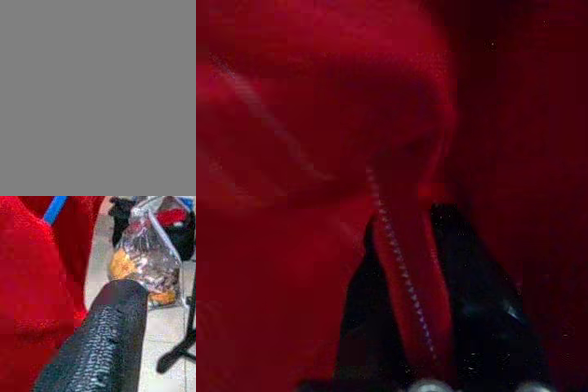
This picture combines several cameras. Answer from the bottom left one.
**Question:** Give me the depth of the spot at pixel (85, 390).
a: 28.0 cm
b: 17.0 cm
c: 6.2 cm
d: 10.3 cm
**Answer:** c

**Question:** depth check: the spot at pixel (189, 341) beyond the spot at pixel (47, 389)?
a: No
b: Yes
**Answer:** b

**Question:** Compared to the spot at pixel (74, 352), how much farther from the lens is the spot at pixel (29, 292)?
a: 11.4 cm
b: 19.0 cm
**Answer:** b

